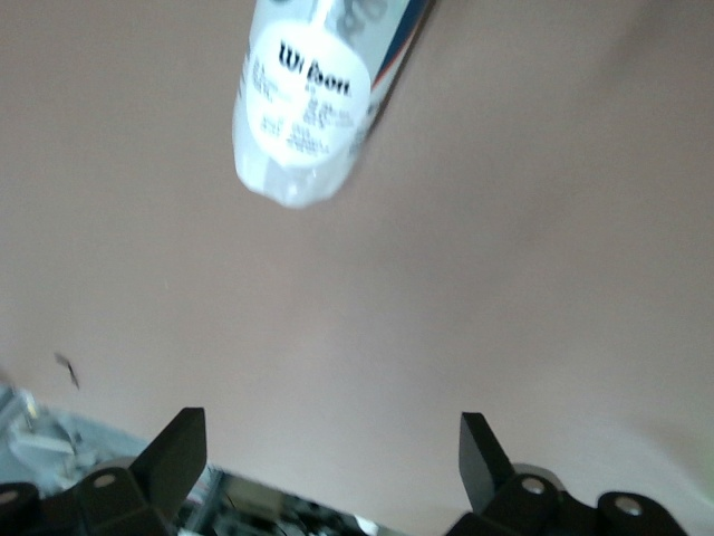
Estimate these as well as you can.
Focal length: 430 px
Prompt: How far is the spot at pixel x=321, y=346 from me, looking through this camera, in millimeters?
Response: 471 millimeters.

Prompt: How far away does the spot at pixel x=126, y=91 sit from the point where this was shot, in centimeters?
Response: 30.8 centimeters.

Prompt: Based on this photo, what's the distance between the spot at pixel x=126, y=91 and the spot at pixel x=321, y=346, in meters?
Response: 0.295 meters.

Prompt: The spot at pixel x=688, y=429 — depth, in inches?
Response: 16.7 inches.

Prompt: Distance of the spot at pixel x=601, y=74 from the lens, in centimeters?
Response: 23.1 centimeters.

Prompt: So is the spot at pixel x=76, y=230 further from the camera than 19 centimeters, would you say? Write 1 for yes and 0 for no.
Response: 1

